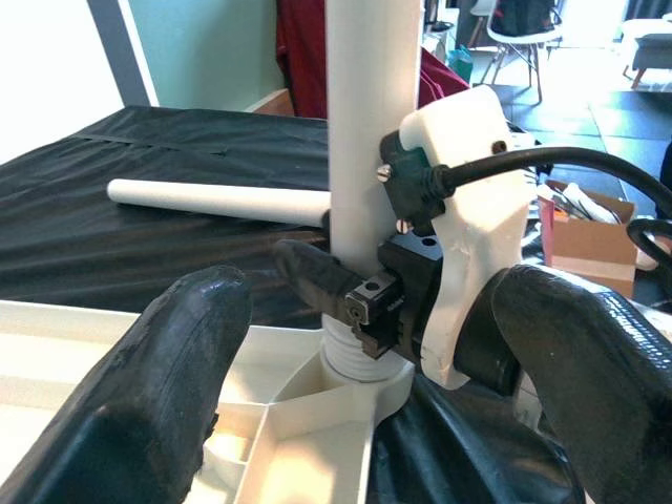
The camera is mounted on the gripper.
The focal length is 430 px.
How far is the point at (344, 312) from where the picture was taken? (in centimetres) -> roughly 20.4cm
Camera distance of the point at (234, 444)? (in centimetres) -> roughly 22.7cm
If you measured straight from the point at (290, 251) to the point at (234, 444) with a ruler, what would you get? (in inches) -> roughly 4.3in
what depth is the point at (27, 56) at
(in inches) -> roughly 23.8in
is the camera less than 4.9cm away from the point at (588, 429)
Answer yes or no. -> no
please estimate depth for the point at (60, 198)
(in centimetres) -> roughly 48.8cm
